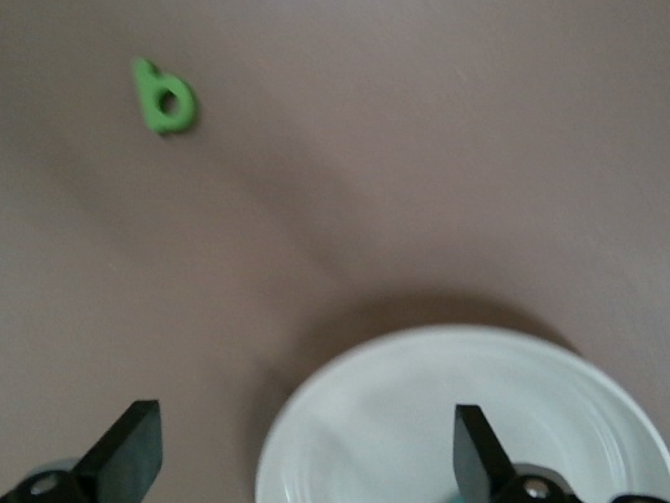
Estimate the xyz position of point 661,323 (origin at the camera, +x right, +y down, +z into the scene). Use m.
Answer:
(0.152, 0.033, 0.228)

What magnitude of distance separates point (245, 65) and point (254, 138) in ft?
0.110

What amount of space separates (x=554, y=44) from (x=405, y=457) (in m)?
0.207

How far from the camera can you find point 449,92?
0.713 feet

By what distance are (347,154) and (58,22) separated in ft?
0.496

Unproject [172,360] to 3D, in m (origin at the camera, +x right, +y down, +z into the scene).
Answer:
(-0.086, 0.058, 0.267)

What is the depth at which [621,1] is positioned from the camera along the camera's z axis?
0.655 feet

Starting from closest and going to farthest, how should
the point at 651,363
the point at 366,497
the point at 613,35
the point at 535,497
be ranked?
the point at 535,497, the point at 613,35, the point at 651,363, the point at 366,497

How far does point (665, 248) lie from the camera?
220 millimetres

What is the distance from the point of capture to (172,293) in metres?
0.258

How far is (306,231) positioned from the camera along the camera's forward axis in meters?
0.241

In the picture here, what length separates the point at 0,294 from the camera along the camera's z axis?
27.3cm

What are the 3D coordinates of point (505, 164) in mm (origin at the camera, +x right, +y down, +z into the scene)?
(77, -39, 221)

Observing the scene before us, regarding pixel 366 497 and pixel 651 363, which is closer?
pixel 651 363

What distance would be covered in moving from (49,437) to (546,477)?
0.284 m

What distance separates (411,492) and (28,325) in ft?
0.733

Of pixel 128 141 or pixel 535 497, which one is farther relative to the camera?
pixel 128 141

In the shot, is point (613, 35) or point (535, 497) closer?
point (535, 497)

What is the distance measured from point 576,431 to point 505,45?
0.182 metres

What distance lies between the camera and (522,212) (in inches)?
8.86

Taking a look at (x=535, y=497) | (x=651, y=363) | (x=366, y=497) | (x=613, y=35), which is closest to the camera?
(x=535, y=497)

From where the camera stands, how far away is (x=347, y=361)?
0.229 metres

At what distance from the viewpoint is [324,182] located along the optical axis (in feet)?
0.768
